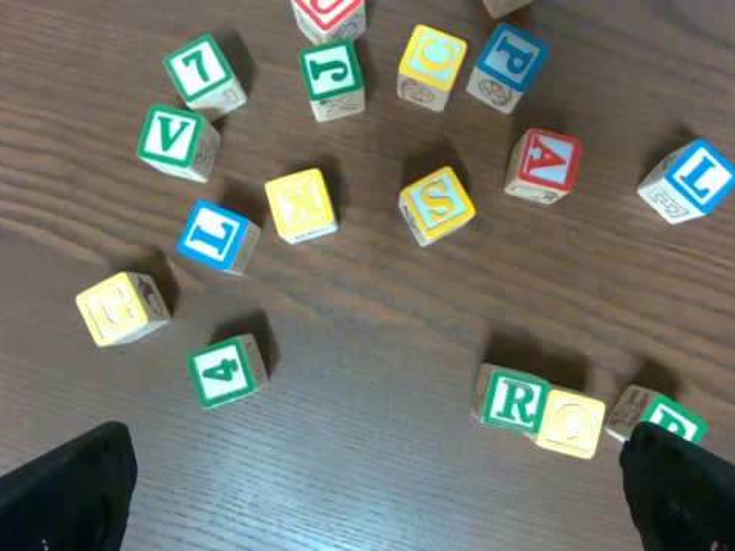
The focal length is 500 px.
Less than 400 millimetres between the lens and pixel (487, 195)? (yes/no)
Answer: yes
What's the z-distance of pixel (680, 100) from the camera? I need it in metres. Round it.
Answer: 0.29 metres
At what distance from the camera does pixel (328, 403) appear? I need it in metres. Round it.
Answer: 0.28 metres
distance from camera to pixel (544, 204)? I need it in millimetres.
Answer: 286 millimetres
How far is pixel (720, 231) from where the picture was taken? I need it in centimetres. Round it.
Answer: 28 centimetres
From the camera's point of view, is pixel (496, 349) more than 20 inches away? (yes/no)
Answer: no
